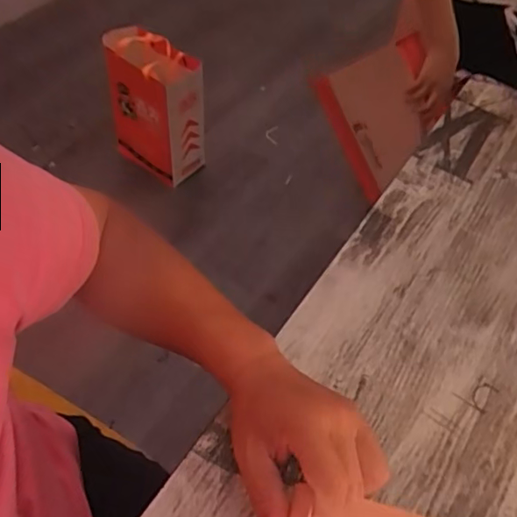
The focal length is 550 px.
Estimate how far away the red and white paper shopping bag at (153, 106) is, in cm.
148.8
